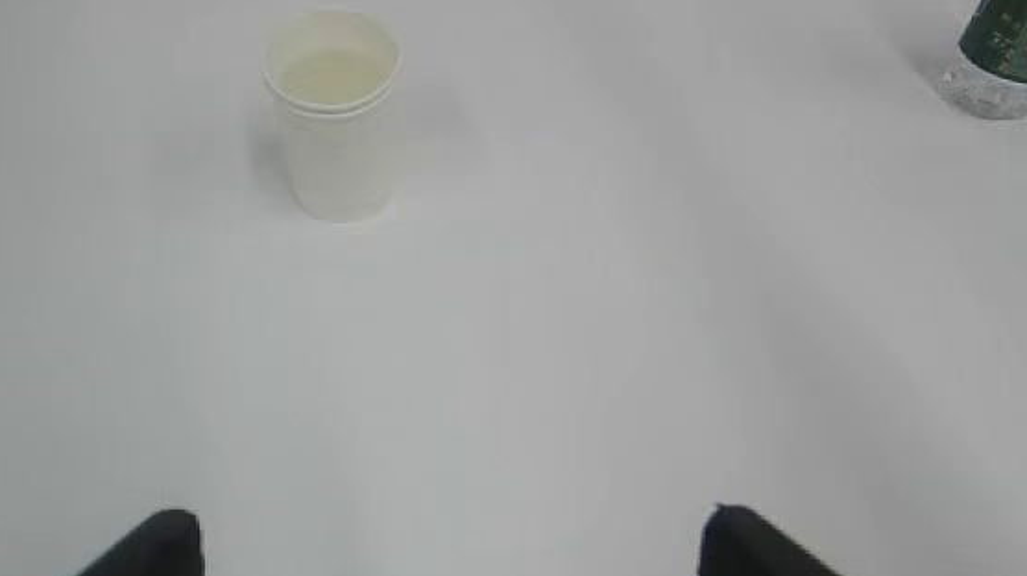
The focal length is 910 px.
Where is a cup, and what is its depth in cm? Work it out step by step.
Pixel: (331, 63)
Edges: (327, 218), (334, 10)
Apparent size = sqrt((334 - 327)^2 + (218 - 10)^2) = 208 px
Real size ≈ 10.4 cm
Depth = focal length * real size / apparent size = 910 * 10.4 / 208 = 45.5 cm
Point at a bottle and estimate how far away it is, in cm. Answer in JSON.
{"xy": [983, 82], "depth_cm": 53.2}
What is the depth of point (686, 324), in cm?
44.4
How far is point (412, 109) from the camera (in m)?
0.541
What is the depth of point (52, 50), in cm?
56.9
